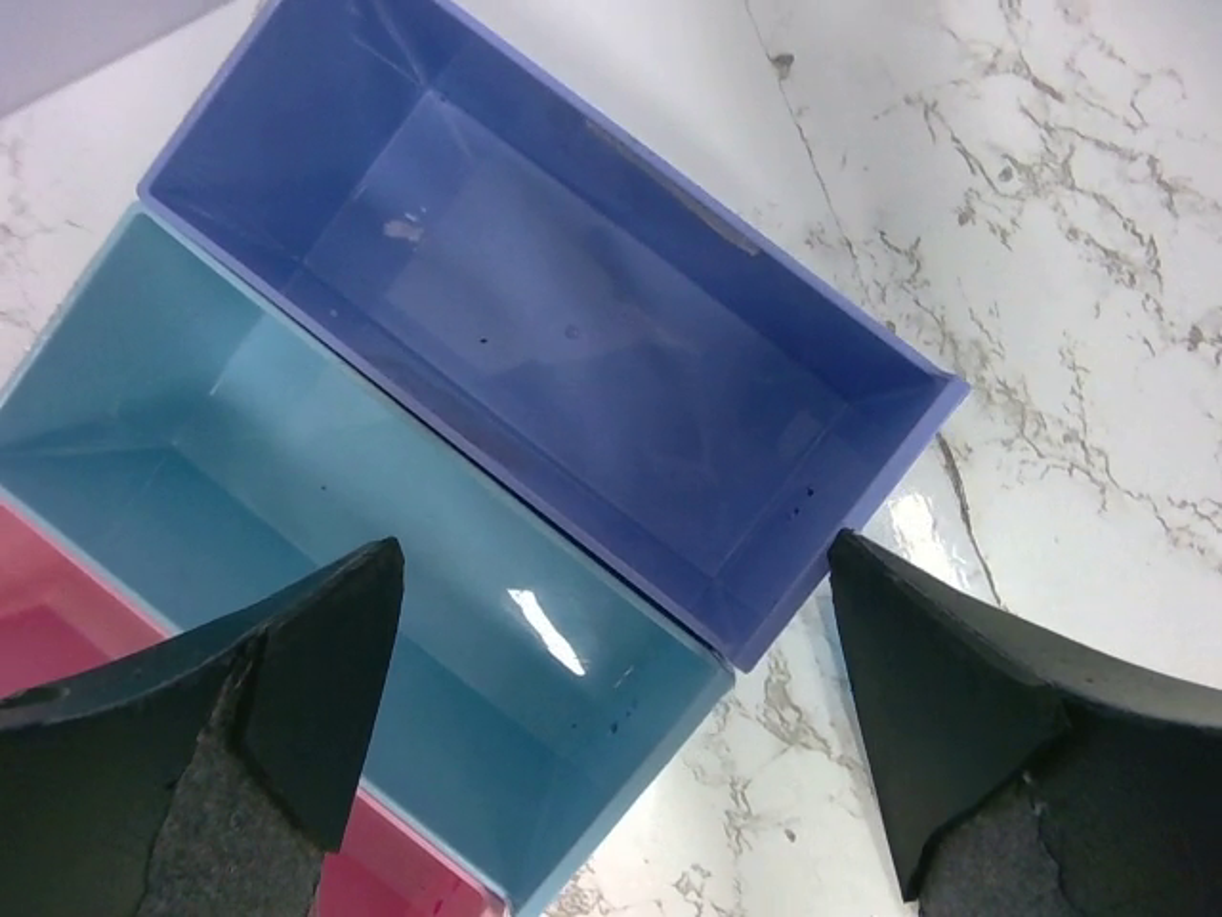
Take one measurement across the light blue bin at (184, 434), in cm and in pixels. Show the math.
Physical span ≈ 16.5 cm
Edge pixels: (54, 328), (632, 798)
Span in pixels = √((632 - 54)² + (798 - 328)²) = 745 px
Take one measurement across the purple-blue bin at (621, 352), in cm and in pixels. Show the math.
Physical span ≈ 16.5 cm
Edge pixels: (238, 50), (852, 526)
Span in pixels = √((852 - 238)² + (526 - 50)²) = 777 px
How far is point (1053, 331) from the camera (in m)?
0.22
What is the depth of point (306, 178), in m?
0.20
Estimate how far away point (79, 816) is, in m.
0.06
